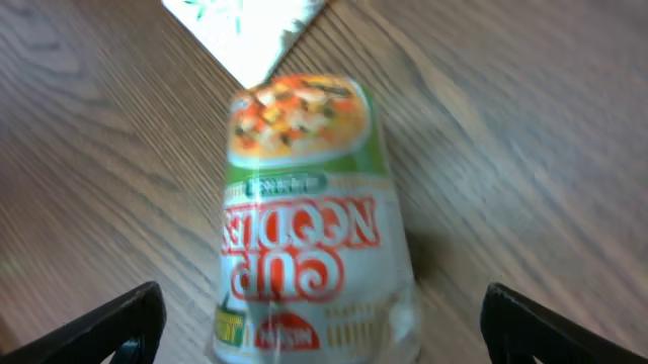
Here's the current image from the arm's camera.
Q1. Estimate the straight-line distance from the gripper tips to the noodle cup seen at x=304, y=212. In cm, please.
A1. 3.0 cm

